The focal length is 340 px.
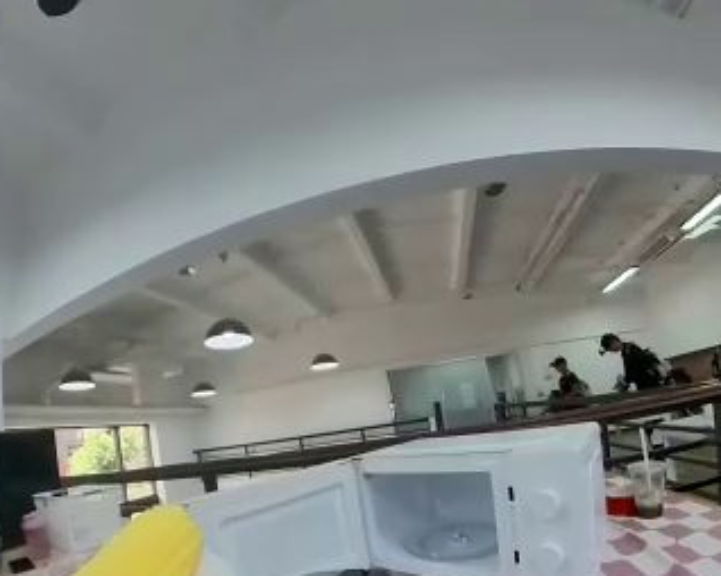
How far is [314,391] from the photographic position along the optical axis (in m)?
4.812

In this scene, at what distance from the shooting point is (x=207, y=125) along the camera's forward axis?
81.62 inches

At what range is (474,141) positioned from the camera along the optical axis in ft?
5.339

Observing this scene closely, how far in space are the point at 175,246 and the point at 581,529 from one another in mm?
2074

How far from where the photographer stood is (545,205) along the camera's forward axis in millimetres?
4173

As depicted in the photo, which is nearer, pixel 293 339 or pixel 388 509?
pixel 388 509

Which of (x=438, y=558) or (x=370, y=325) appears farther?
(x=370, y=325)

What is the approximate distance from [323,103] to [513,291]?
413.0 centimetres

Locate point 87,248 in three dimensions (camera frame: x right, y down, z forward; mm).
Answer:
(-1838, -380, 2074)

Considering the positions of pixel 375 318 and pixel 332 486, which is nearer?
pixel 332 486

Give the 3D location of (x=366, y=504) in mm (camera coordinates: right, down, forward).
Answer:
(10, 426, 587)

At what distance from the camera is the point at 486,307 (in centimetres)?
500.4

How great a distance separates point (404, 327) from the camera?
16.648 ft

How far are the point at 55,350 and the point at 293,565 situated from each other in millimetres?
5867

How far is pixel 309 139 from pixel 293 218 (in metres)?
0.436

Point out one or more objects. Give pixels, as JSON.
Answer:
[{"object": "microwave", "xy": [472, 513]}]

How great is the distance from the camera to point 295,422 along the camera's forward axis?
4682 mm

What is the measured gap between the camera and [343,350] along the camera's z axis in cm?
509.7
